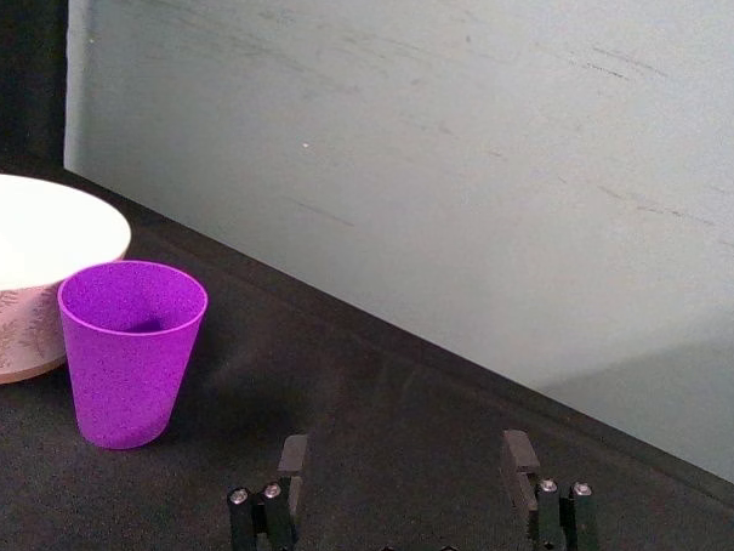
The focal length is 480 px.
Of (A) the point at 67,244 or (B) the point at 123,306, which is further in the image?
(A) the point at 67,244

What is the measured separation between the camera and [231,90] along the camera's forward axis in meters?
0.75

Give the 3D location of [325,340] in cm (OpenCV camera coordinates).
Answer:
(-3.3, 5.1, 38.0)

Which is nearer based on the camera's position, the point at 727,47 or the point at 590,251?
the point at 727,47

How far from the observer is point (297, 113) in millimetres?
729

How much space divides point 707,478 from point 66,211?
50.0 cm

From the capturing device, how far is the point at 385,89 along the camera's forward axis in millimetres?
672

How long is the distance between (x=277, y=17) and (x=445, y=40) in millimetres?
249

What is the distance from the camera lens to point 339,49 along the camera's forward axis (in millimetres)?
673

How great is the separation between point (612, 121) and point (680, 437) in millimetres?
494

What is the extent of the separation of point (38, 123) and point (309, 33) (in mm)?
539

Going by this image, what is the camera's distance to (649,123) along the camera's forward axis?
58.3 centimetres

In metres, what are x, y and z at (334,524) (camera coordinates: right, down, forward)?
(-0.017, 0.131, 0.251)

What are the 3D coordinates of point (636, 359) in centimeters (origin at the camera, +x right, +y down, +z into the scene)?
(40.1, 12.6, 70.2)

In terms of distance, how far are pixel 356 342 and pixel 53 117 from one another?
0.80 meters

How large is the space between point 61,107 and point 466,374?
2.861 ft

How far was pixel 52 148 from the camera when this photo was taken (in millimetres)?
892

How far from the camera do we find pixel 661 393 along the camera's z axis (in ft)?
2.32

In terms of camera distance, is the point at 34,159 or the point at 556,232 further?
the point at 556,232

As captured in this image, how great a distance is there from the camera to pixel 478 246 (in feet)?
2.34

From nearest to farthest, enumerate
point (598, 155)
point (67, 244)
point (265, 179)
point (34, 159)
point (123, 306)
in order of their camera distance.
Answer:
point (123, 306) < point (67, 244) < point (34, 159) < point (598, 155) < point (265, 179)

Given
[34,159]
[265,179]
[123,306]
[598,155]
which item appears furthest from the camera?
[265,179]

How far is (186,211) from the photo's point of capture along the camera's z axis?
0.87 metres
